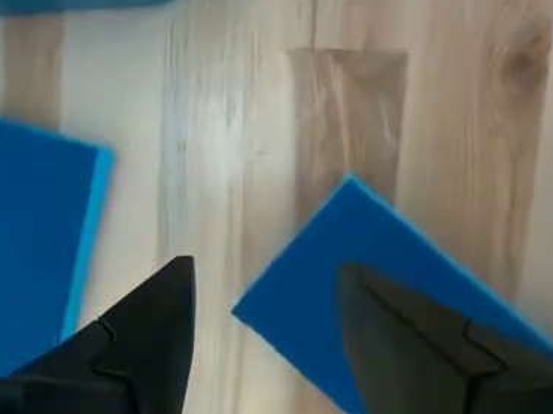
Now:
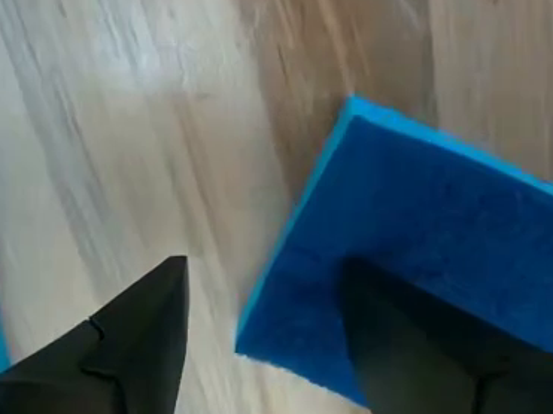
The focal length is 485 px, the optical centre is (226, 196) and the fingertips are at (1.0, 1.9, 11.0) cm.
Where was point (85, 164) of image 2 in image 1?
[181, 175]
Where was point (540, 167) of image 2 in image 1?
[450, 251]
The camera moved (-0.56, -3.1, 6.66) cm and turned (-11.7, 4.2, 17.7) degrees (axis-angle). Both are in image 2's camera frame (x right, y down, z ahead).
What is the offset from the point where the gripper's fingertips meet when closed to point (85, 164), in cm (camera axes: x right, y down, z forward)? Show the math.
In image 1: (181, 175)
Lens distortion: small
With the camera's turn undone = (181, 175) rotated by (11.7, -4.2, -17.7) degrees = (124, 95)
Shift in y = 95 - 164 = -69 px
Pixels from centre = 95 - 196 = -101 px
Depth = (focal length * move down - pixels from centre * move ahead) / shift = (485 * (-3.1) - (-101) * 6.66) / (-69) = (-1503.5 - (-672.66)) / (-69) = -830.84 / (-69) = 12.0 cm
Right of the camera = (x - centre x) * depth / focal length = (85 - 226) * 12.0 / 485 = -3.5 cm
Down from the camera = (y - centre y) * depth / focal length = (164 - 196) * 12.0 / 485 = -0.8 cm
Offset = (right, down, depth) - fingertips = (-3.5, -0.8, 12.0) - (1.0, 1.9, 11.0) = (-4.5, -2.7, 1.0) cm
Would closing now pinch that exact spot? no
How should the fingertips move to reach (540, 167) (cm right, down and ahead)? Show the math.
In image 1: (450, 251)
Lens distortion: small
With the camera's turn undone = (450, 251) rotated by (11.7, -4.2, -17.7) degrees = (402, 89)
Shift in x = 402 - 540 = -138 px
Pixels from centre = 402 - 226 = 176 px
Depth = (focal length * move right - pixels from centre * move ahead) / shift = (485 * (-0.56) - 176 * 6.66) / (-138) = (-271.6 - 1172.16) / (-138) = -1443.76 / (-138) = 10.5 cm
Right of the camera = (x - centre x) * depth / focal length = (540 - 226) * 10.5 / 485 = 6.8 cm
Down from the camera = (y - centre y) * depth / focal length = (167 - 196) * 10.5 / 485 = -0.6 cm
Offset = (right, down, depth) - fingertips = (6.8, -0.6, 10.5) - (1.0, 1.9, 11.0) = (5.8, -2.5, -0.5) cm
Would closing now pinch that exact spot? no
